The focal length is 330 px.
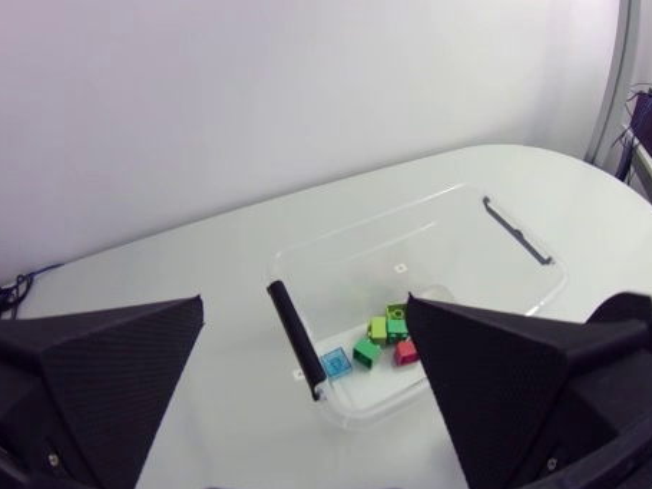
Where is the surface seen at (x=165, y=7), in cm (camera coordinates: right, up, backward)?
(-23.5, 35.1, -34.5)

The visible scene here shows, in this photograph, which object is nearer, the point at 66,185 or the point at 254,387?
the point at 254,387

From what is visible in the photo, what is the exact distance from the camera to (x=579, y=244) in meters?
0.519

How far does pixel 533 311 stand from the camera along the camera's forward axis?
0.252 m

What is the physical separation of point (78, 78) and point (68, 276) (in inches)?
16.51

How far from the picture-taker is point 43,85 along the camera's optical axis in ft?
1.070

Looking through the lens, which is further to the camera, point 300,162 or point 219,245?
point 300,162

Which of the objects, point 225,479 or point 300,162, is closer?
point 225,479

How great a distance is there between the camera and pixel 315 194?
669 millimetres

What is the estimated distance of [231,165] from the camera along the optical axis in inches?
23.08

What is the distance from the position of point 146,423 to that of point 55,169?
60.5 centimetres

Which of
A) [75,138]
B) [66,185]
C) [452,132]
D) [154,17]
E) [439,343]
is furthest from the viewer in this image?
[452,132]

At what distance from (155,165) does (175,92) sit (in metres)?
0.145

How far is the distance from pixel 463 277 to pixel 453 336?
43.3cm

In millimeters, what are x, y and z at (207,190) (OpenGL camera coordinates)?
(-233, 106, -602)

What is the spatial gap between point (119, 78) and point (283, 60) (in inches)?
10.91

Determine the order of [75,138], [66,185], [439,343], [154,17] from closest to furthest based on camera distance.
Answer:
1. [439,343]
2. [154,17]
3. [75,138]
4. [66,185]

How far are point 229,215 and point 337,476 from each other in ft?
1.678

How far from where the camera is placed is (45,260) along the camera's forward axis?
0.535 m

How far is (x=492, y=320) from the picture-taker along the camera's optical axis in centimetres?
6.7

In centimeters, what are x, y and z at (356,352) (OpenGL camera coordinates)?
(4.0, -14.0, -40.5)

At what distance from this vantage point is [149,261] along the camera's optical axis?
0.560 m

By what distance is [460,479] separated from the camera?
0.955 ft
